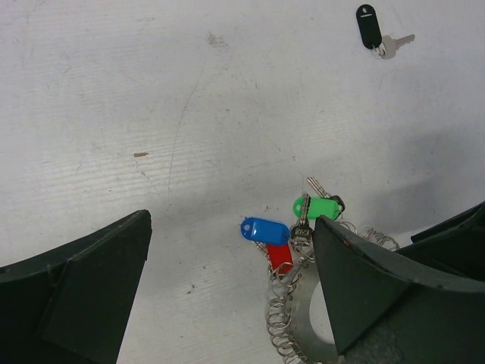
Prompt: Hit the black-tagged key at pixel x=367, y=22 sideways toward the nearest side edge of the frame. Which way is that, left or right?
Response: right

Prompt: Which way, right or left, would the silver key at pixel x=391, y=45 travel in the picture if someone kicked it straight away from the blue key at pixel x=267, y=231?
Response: right

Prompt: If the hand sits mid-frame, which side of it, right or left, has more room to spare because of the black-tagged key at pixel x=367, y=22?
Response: left

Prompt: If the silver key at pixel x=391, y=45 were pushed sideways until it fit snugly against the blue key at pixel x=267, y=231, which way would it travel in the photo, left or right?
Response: left

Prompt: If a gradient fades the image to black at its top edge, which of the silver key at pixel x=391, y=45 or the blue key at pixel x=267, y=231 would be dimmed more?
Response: the silver key

